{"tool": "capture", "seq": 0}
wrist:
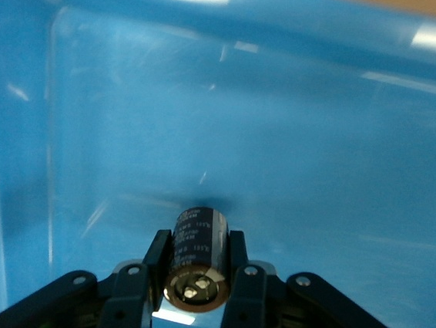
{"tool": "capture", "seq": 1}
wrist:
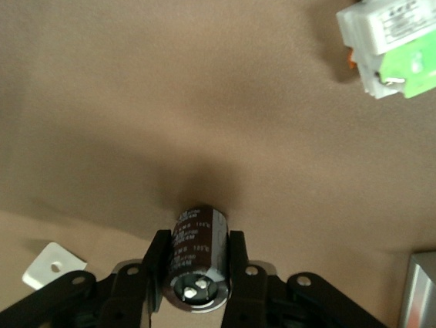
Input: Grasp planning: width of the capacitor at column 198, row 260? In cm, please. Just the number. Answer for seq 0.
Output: 2.5
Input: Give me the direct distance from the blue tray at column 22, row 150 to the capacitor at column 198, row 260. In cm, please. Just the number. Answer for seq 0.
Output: 10.6
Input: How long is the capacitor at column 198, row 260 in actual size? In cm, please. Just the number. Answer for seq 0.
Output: 4.9
